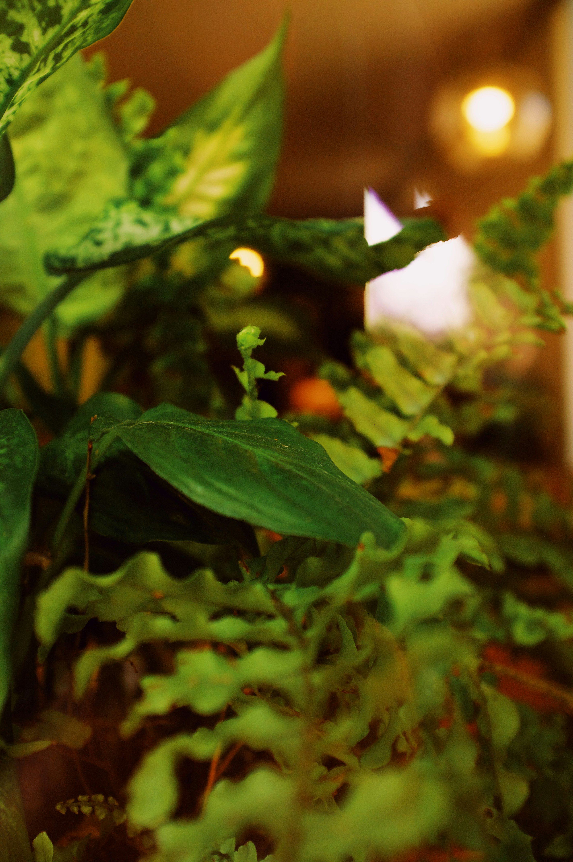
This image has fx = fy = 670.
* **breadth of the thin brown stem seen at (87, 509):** 2 mm
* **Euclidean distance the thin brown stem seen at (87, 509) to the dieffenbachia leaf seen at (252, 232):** 175 mm
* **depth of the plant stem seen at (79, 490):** 306 mm
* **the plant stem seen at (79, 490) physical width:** 4 mm
